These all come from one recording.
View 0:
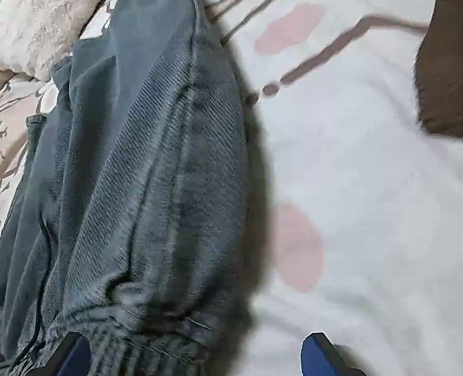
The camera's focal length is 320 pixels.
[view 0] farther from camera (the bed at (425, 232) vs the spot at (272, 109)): the spot at (272, 109)
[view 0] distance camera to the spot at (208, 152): 166 millimetres
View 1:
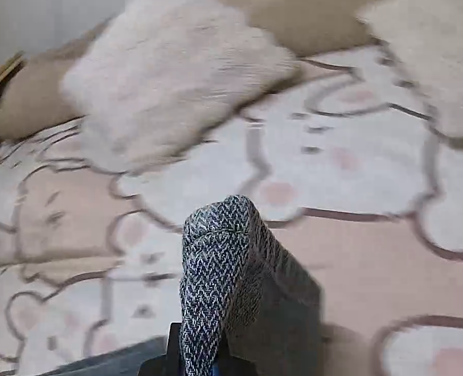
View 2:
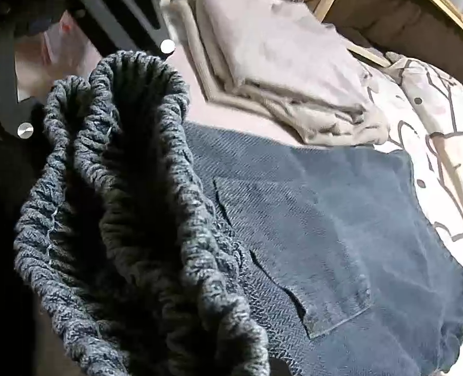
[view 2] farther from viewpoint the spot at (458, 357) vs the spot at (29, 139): the spot at (458, 357)
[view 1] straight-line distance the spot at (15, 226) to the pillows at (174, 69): 440 millimetres
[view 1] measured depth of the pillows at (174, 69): 532 millimetres
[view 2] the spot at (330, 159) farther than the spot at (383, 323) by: 107 millimetres
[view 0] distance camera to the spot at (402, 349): 97 millimetres
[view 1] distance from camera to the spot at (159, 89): 536 millimetres
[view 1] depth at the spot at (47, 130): 743 millimetres
